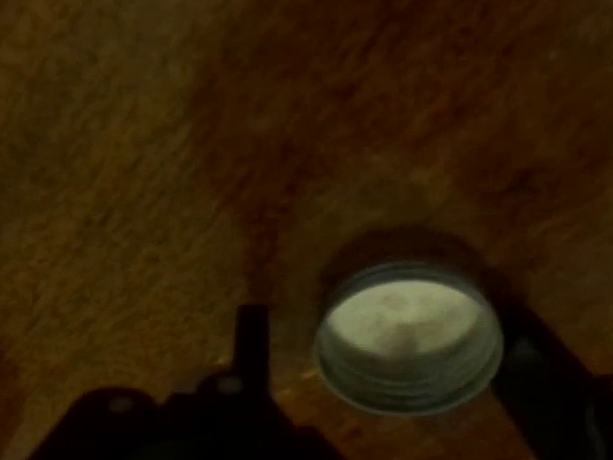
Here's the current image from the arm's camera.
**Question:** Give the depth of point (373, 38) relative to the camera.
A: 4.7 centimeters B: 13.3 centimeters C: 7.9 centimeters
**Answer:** B: 13.3 centimeters

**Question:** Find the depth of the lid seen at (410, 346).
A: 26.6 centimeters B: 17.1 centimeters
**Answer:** B: 17.1 centimeters

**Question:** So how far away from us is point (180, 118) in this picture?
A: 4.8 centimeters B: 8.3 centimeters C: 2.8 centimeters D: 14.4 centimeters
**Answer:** D: 14.4 centimeters

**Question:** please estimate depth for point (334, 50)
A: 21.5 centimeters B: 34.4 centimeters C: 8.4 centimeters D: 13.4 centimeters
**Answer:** D: 13.4 centimeters

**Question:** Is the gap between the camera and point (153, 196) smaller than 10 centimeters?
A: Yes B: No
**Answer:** B: No

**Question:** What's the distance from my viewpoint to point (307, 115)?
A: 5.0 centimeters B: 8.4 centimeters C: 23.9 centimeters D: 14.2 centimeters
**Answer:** D: 14.2 centimeters

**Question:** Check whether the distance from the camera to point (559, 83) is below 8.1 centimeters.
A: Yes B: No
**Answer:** B: No

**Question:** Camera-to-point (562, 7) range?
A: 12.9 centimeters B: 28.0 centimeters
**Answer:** A: 12.9 centimeters

